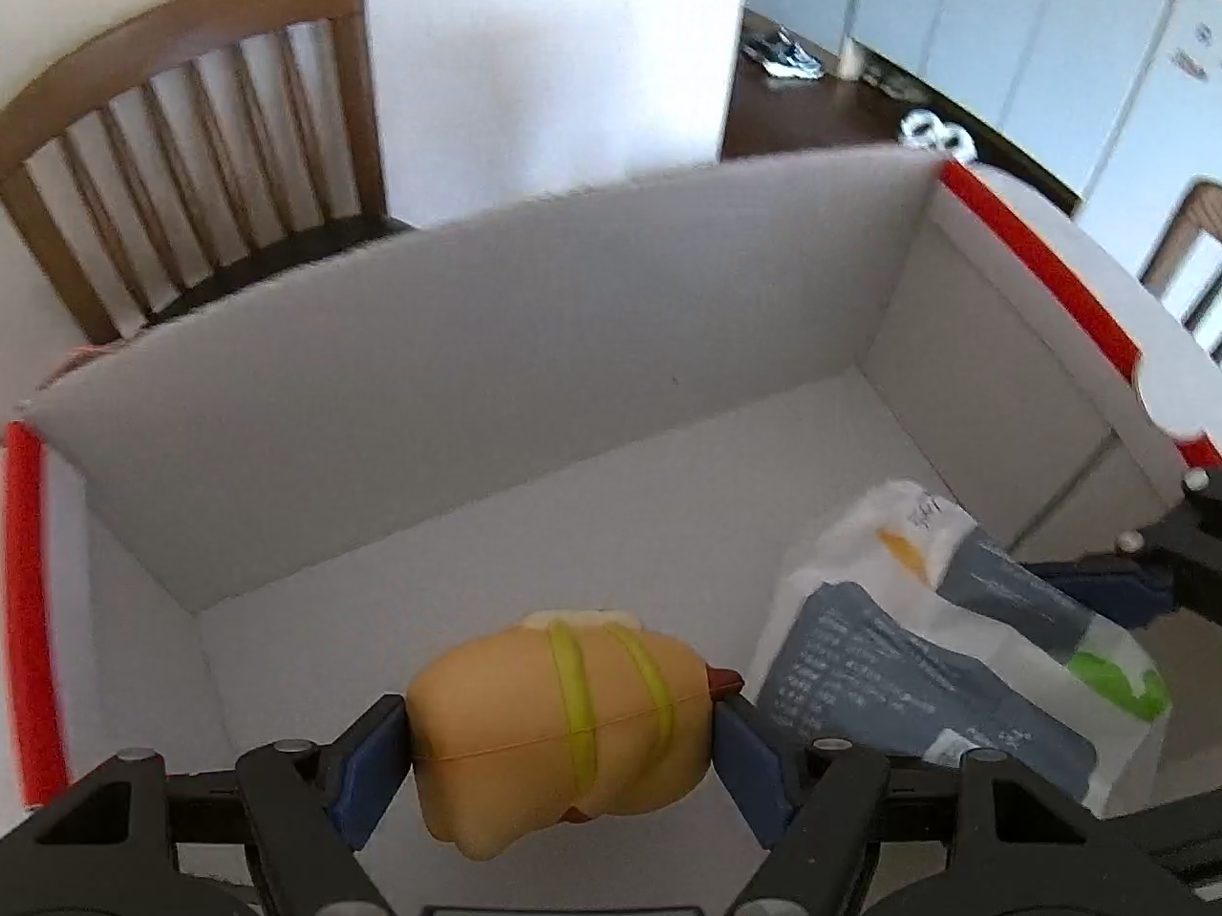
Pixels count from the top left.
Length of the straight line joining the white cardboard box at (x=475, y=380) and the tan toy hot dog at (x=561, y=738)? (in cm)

Straight line: 9.2 cm.

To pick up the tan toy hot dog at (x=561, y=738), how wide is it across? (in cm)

Around 4.2 cm, I'd say.

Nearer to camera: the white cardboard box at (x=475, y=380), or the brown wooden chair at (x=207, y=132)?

The white cardboard box, it seems.

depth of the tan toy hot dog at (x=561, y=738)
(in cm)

Close to 12.5 cm.

